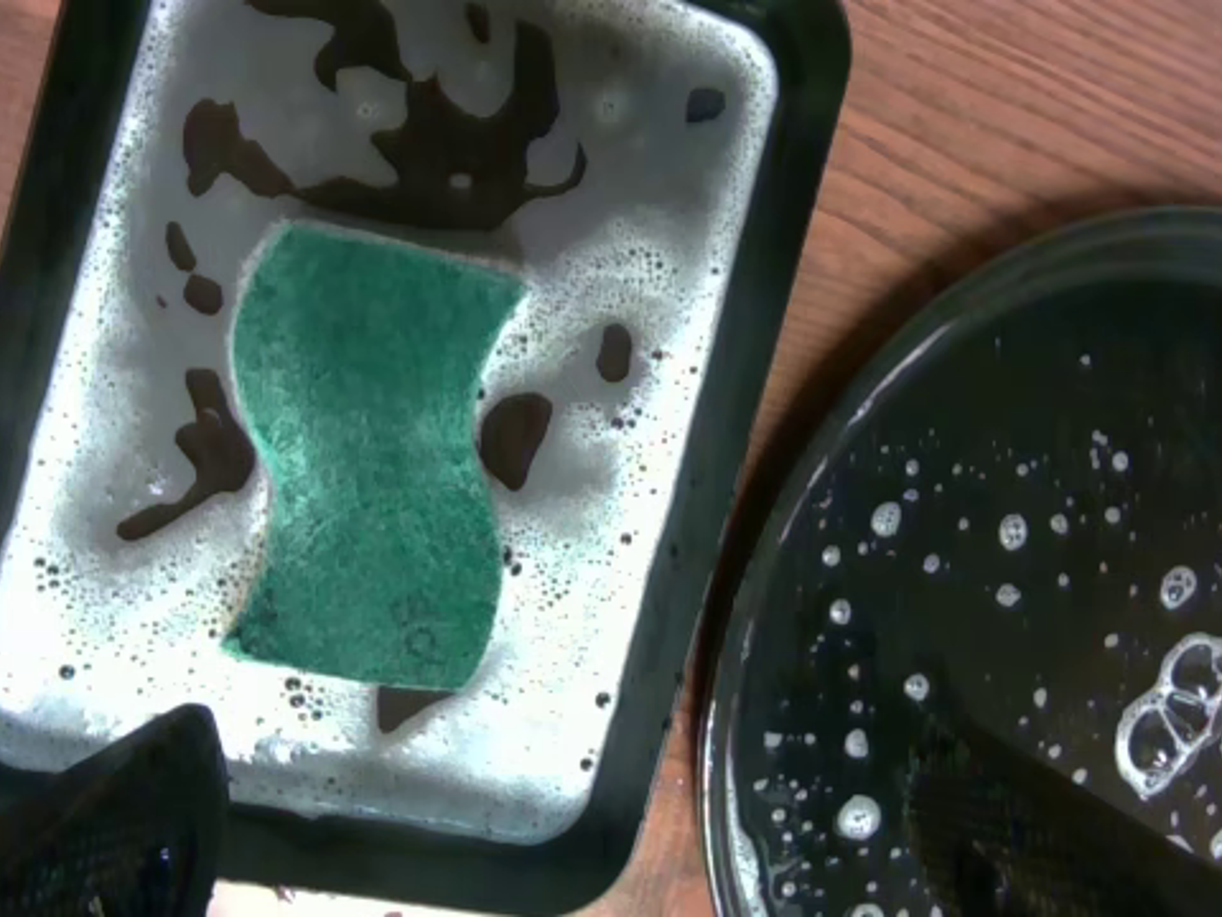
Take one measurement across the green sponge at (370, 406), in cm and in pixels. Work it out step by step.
Real size ~ 11.3 cm
Endpoints: (349, 679), (383, 242)
Size in pixels = sqrt((383 - 349)**2 + (679 - 242)**2) = 438 px
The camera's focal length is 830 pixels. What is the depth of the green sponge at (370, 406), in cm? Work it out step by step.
Distance from the camera = focal length * real size / size in pixels = 830 * 11.3 / 438 = 21.4 cm
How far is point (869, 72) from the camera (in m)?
0.270
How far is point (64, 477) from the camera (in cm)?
21.5
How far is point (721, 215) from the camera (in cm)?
25.4
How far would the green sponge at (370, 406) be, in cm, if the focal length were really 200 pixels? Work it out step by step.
Distance from the camera = focal length * real size / size in pixels = 200 * 11.3 / 438 = 5.2 cm
